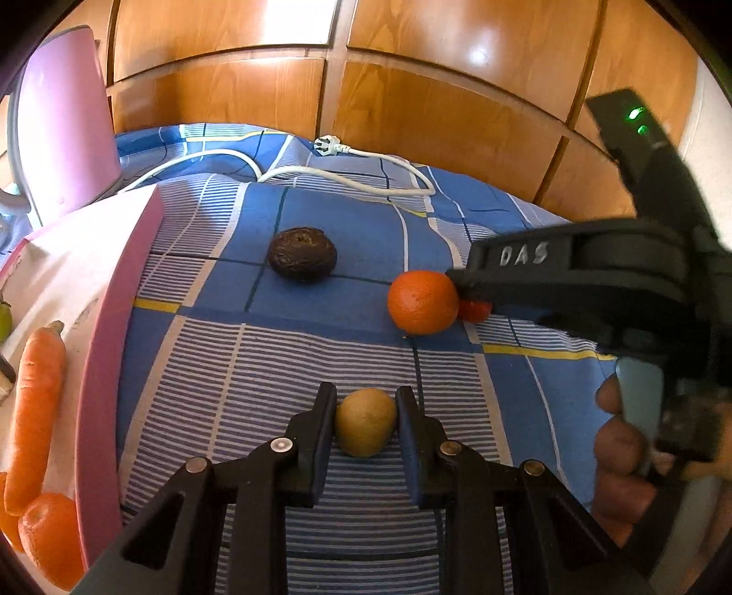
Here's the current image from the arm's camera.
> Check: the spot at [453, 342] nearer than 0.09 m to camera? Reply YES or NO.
NO
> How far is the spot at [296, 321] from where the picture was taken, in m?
0.145 m
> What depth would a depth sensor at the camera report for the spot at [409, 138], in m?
0.337 m
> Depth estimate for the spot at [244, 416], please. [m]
0.105 m
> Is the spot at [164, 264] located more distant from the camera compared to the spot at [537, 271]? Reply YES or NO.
YES
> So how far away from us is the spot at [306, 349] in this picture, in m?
0.135 m
